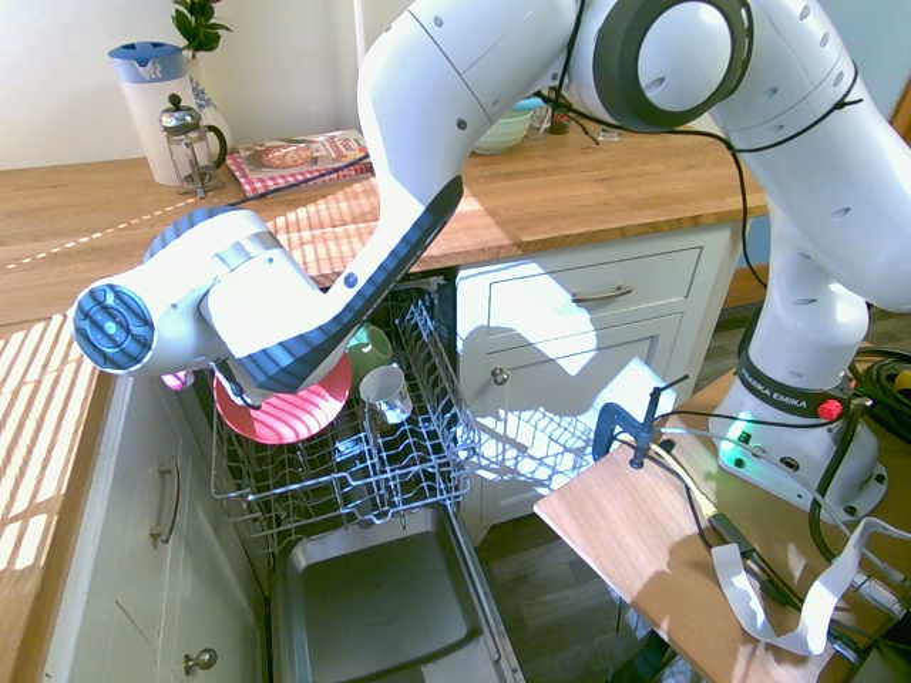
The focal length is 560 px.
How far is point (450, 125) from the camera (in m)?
0.422
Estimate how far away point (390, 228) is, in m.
0.449
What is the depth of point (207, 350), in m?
0.549
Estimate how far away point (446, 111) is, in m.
0.415
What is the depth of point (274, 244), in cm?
50.2
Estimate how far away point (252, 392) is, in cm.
62.0
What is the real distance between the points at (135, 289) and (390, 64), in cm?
25.9
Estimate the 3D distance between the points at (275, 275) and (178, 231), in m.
0.088
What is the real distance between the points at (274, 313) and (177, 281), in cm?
7.9
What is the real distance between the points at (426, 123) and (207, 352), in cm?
31.2
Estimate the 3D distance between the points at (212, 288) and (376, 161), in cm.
17.5
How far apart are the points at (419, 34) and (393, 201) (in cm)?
11.8
